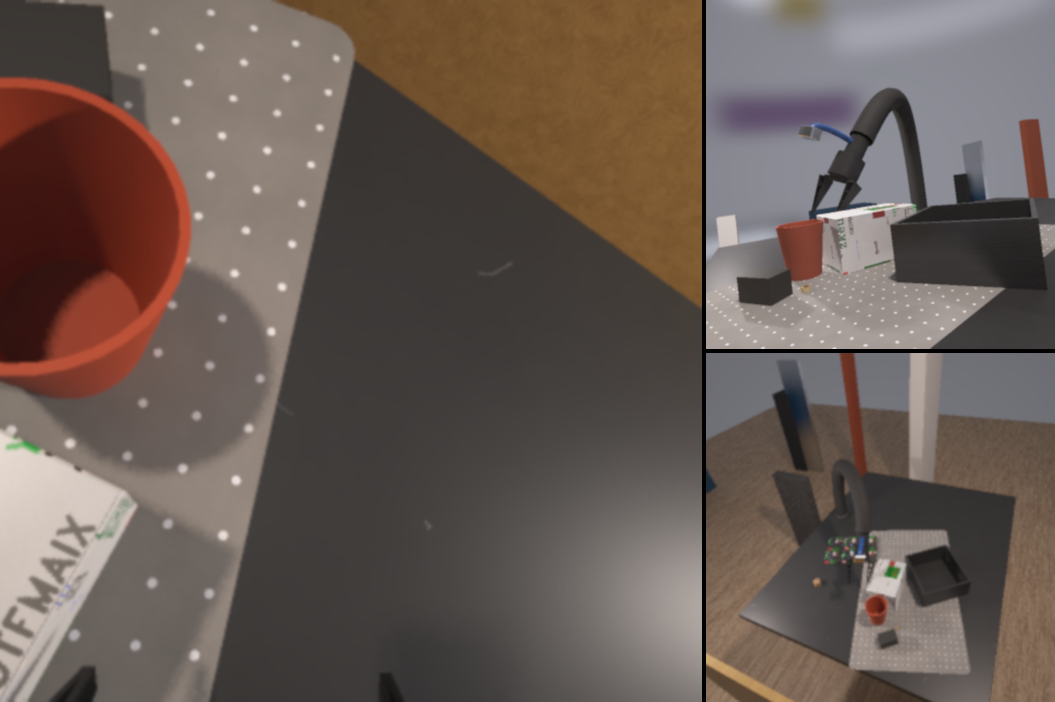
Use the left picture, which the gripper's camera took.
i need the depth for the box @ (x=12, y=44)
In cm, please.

Approx. 22.6cm

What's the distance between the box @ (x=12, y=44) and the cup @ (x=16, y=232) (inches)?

Approx. 2.8in

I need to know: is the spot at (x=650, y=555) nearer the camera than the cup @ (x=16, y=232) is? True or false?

False

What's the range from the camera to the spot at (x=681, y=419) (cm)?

Approx. 31.2cm

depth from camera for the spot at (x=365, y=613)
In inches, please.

Approx. 9.6in

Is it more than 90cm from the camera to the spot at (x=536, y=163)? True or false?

False

